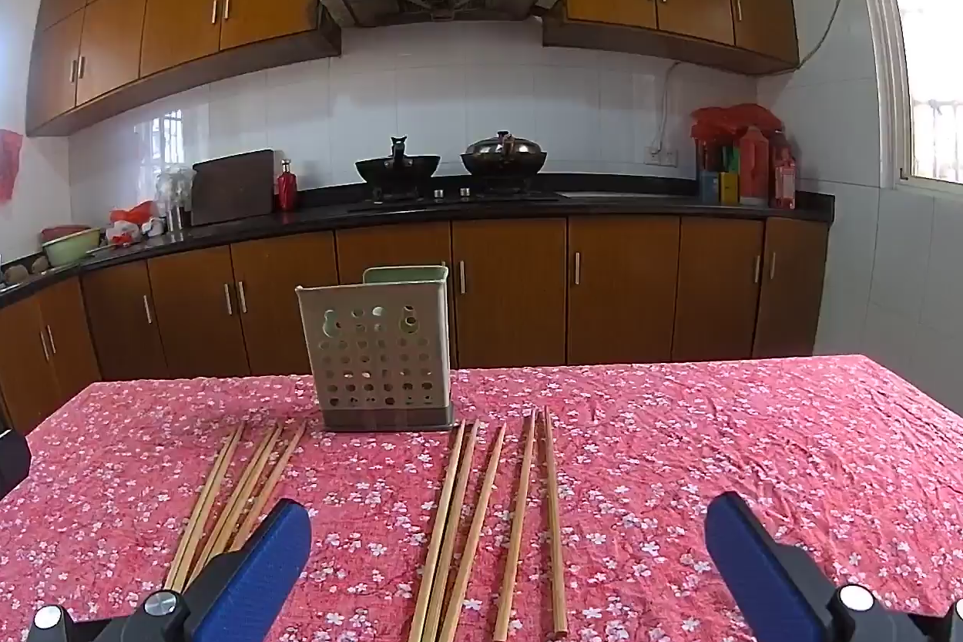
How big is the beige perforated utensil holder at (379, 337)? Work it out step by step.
True size: about 15.6 cm
Opposite edges: (371, 268), (377, 430)
Apparent size = sqrt((377 - 371)^2 + (430 - 268)^2) = 162 px
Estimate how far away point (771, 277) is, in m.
1.687
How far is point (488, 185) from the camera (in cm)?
168.9
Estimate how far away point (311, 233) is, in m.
1.411
